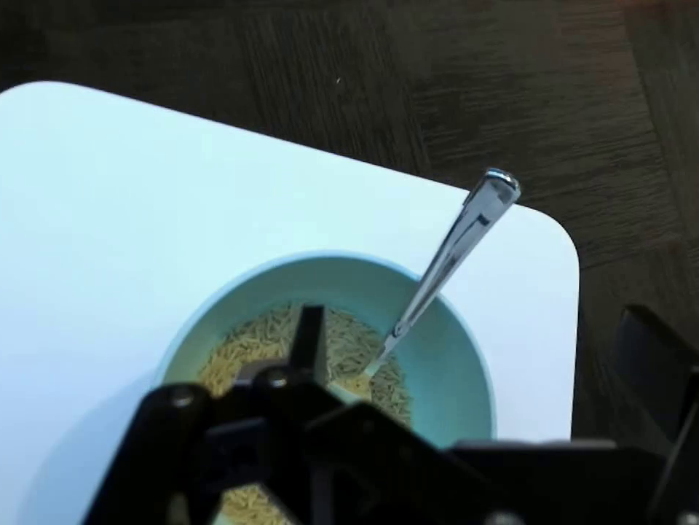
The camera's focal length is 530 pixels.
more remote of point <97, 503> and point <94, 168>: point <94, 168>
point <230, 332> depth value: 277 mm
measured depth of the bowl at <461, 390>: 292 mm
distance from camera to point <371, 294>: 279 mm
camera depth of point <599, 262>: 1216 mm
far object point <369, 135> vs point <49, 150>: point <369, 135>
